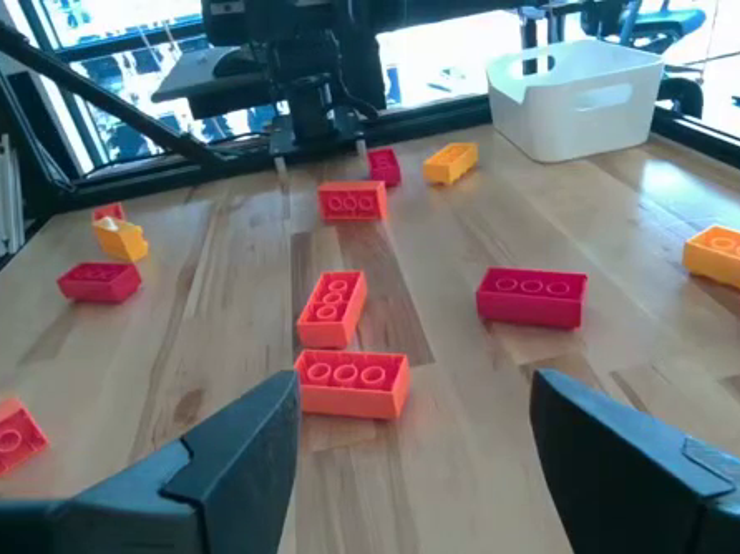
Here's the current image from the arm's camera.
From the camera's view, which side of the gripper, right or left, is opposite the side the orange block at column 730, row 256 is on?
left

Is the orange block at column 730, row 256 the wrong answer to 'which is more to the right in this image, the orange block at column 730, row 256 or the red block at column 531, row 297?'
no

